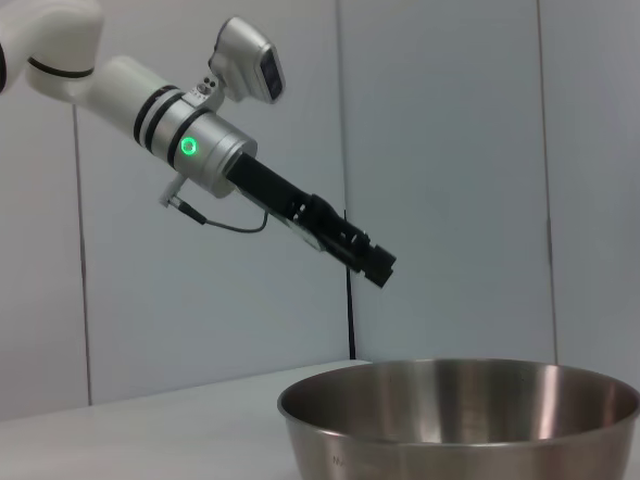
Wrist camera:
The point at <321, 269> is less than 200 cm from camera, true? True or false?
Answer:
true
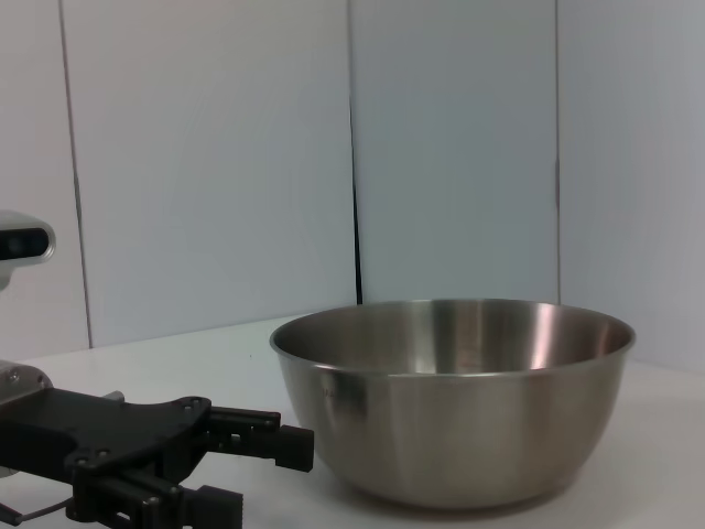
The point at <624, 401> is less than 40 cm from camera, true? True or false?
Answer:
false
